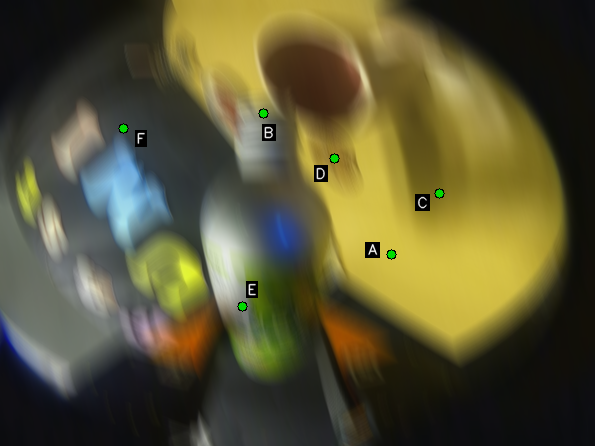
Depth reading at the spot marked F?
I'd estimate 18.2 in.

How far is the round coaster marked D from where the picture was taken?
Roughly 11.2 in.

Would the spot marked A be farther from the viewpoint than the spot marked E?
Yes

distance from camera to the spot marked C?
Depth: 7.1 in.

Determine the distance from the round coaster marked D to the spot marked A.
8.9 in or so.

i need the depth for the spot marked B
Approximately 2.8 in.

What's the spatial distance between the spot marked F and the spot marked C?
I get 36.3 in.

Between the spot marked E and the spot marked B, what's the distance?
Roughly 3.9 in in a straight line.

